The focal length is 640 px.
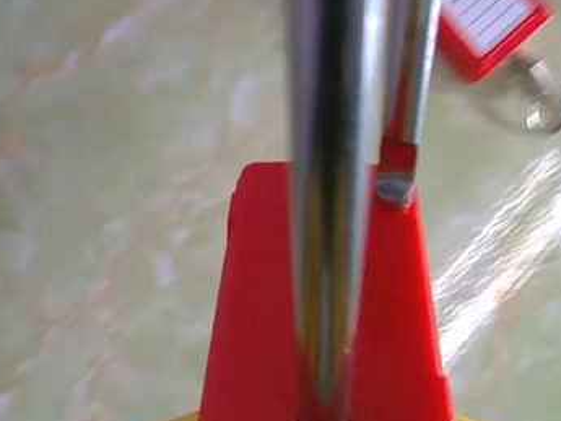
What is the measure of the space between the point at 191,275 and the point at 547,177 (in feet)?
0.498

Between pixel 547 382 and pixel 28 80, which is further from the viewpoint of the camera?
pixel 547 382

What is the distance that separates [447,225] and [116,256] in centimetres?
13.3

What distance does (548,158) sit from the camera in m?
0.261

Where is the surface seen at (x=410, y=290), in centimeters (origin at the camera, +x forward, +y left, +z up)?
(6.5, -1.3, -0.8)

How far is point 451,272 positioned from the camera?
0.260 m

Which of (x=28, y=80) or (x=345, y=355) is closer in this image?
(x=345, y=355)

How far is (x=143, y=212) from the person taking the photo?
0.250m

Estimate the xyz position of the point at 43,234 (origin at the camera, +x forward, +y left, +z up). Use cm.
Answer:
(24.8, 9.0, -0.9)

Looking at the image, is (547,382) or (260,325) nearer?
(260,325)

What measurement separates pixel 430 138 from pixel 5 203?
0.548 feet

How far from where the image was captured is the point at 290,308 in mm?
64

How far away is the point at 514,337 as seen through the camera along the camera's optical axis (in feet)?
0.865

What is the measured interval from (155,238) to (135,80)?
6.1cm

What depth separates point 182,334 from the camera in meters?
0.254

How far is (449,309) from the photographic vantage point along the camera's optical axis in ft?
0.856

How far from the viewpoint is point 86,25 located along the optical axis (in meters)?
0.245
